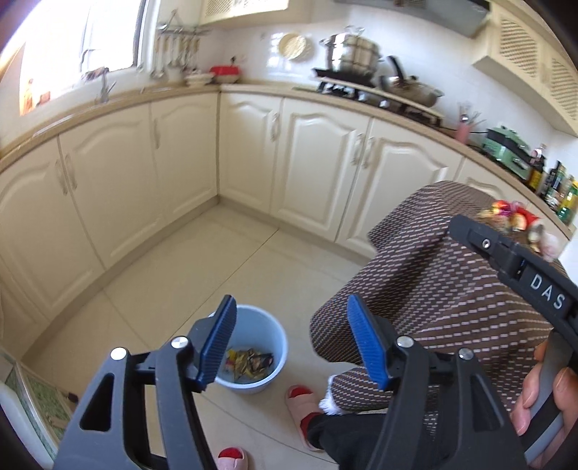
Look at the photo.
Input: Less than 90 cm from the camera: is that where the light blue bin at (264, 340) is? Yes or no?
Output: yes
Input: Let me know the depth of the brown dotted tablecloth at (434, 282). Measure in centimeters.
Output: 26.3 cm
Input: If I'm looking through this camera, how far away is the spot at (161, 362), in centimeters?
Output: 6.1 cm
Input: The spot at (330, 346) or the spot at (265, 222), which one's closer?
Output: the spot at (330, 346)
